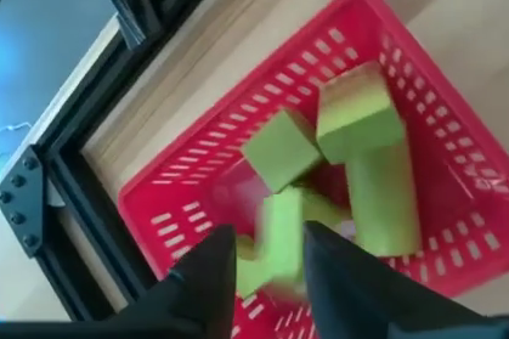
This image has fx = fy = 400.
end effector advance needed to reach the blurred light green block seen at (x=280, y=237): 6.3 centimetres
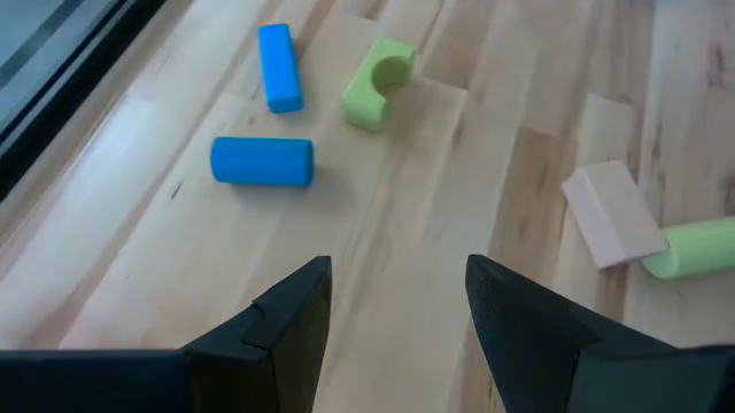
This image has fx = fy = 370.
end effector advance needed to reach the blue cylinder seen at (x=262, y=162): 13.6 centimetres
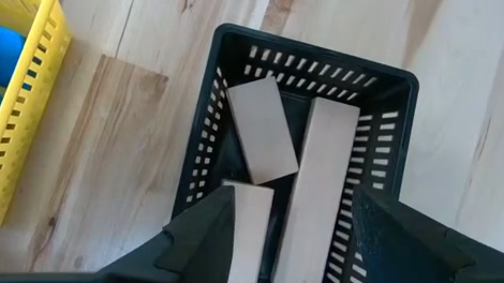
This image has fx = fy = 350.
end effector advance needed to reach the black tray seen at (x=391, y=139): 8.6 centimetres
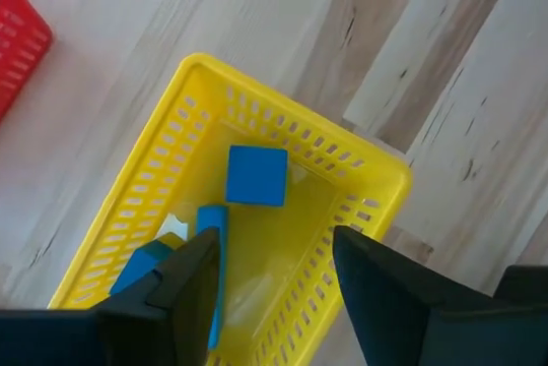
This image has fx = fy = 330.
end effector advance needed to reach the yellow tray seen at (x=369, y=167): 4.8 centimetres
